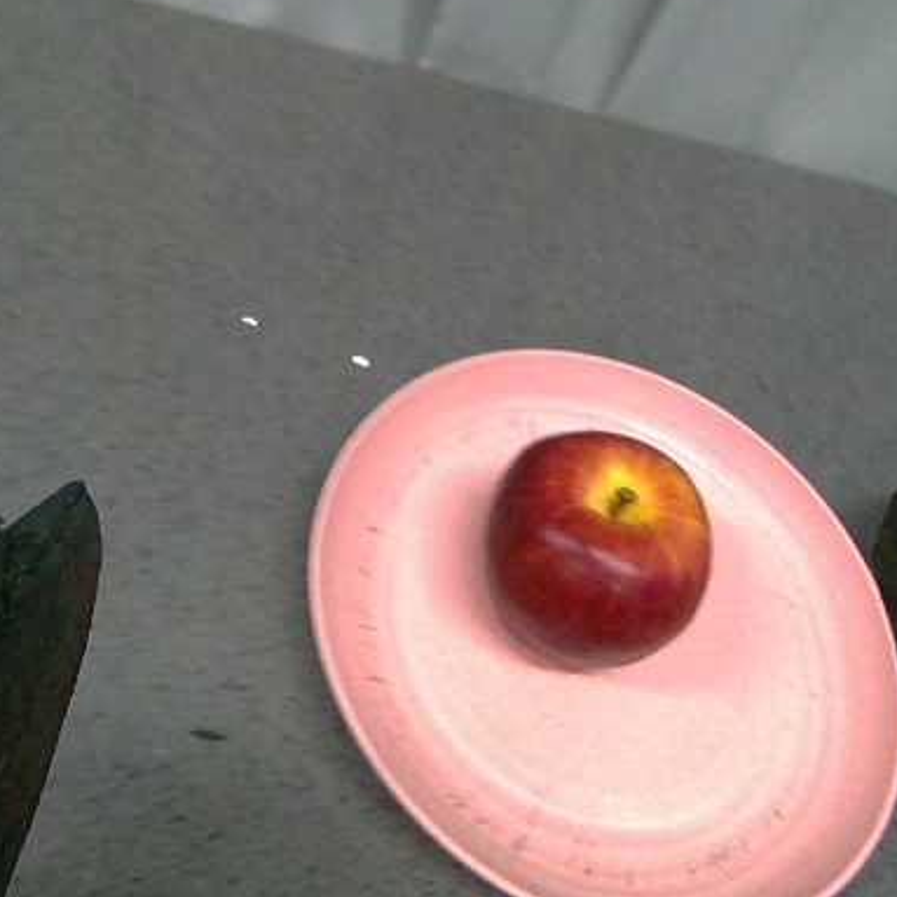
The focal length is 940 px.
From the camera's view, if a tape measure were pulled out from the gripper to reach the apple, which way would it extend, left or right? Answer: right
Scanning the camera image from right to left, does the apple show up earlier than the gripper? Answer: yes
